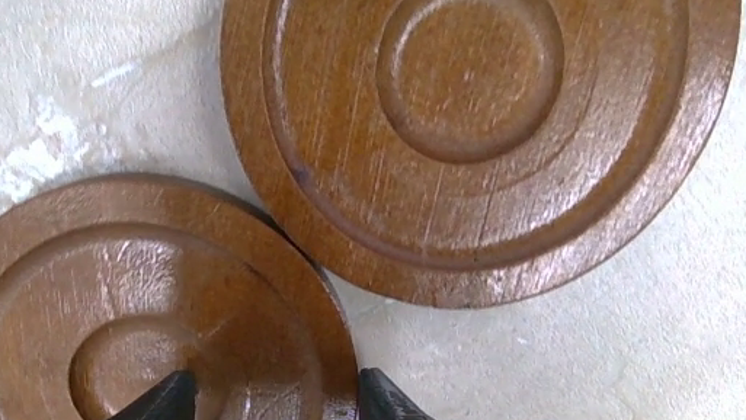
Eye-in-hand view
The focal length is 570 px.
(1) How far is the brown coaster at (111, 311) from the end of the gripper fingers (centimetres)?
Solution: 4.5
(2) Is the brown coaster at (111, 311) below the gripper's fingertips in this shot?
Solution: no
